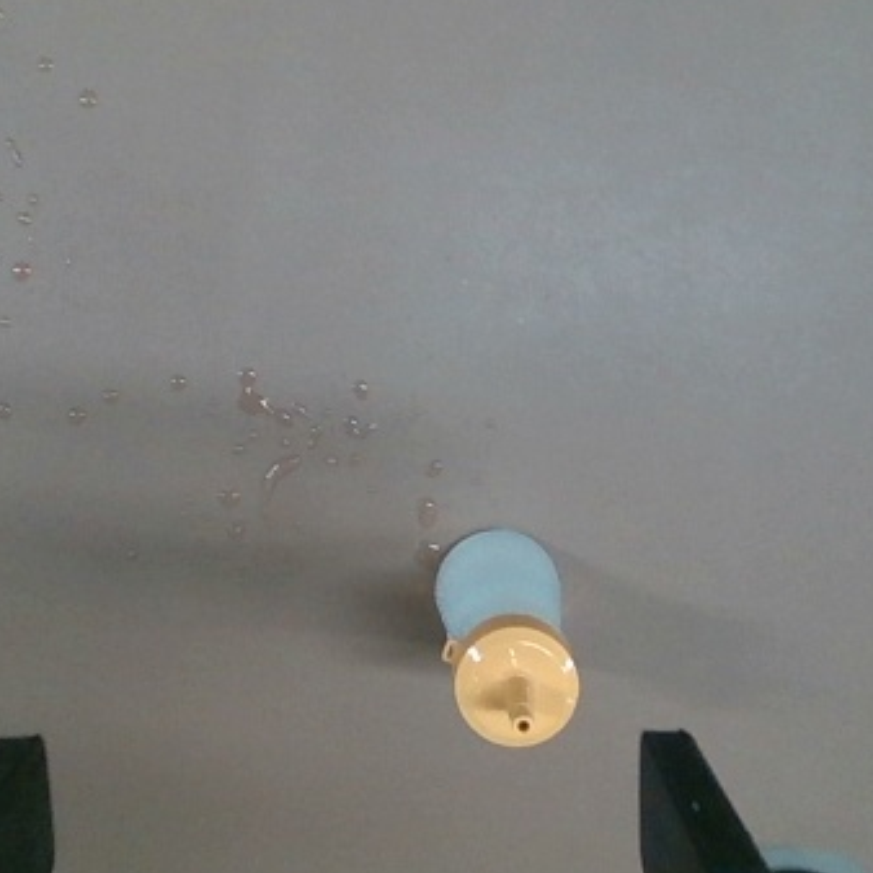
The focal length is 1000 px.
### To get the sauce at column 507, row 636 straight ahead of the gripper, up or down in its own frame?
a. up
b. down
b

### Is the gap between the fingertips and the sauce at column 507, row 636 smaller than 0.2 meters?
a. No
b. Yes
a

